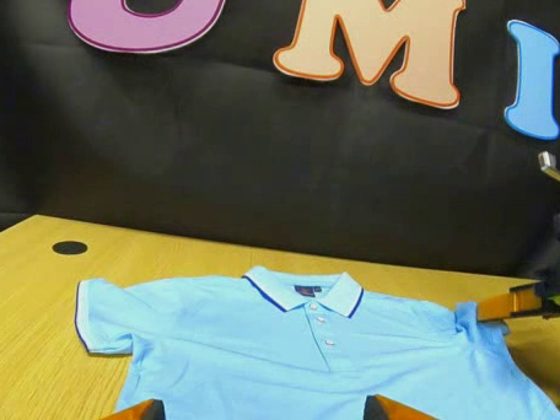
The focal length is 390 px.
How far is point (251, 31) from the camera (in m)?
0.52
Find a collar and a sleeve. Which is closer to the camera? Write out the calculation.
Collar: pixel (339, 296), depth ~ 51.1 cm
Sleeve: pixel (120, 315), depth ~ 37.6 cm
Compare the depths: 37.6 < 51.1
Closer to the camera: sleeve
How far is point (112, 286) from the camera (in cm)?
41.6
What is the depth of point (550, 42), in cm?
53.5
